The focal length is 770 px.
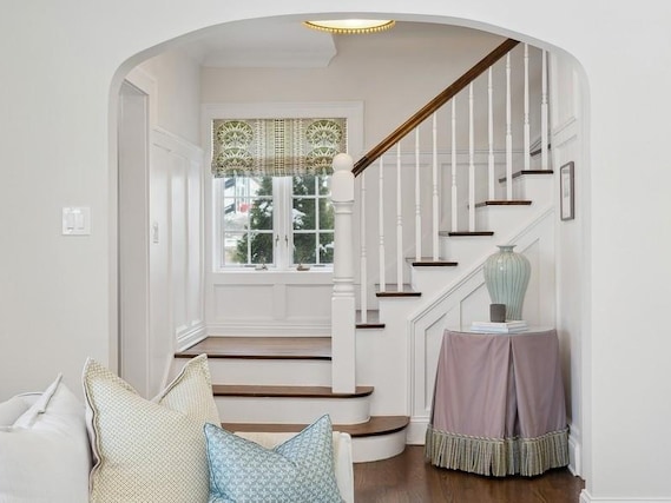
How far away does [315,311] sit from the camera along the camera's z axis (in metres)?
6.06

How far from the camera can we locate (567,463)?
163 inches

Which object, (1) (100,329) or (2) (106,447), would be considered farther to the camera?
(1) (100,329)

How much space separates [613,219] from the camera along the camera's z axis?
3275mm

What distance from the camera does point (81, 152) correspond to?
3.22 meters

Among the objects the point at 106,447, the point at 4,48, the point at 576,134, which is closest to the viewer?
the point at 106,447

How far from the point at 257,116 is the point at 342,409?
8.47ft

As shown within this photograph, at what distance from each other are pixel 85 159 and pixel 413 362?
234cm

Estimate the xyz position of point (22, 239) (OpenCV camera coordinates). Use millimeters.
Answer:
(-1309, -49, 3232)

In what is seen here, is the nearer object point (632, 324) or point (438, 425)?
point (632, 324)

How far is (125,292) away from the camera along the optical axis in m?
4.44

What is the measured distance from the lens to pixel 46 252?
127 inches

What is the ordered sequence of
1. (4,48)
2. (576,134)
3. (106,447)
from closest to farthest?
(106,447)
(4,48)
(576,134)

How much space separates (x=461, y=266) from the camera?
15.3 feet

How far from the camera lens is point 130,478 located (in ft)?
6.24

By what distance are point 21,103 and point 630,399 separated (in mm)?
2858

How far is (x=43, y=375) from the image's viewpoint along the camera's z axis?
3.25 metres

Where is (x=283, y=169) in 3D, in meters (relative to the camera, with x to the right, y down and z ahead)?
(-0.41, -0.64, 6.02)

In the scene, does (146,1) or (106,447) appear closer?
(106,447)

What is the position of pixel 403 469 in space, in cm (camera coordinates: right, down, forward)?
(37, 118, 417)

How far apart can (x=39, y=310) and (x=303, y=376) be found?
6.46ft

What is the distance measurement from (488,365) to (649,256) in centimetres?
111

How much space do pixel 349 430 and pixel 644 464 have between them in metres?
1.65
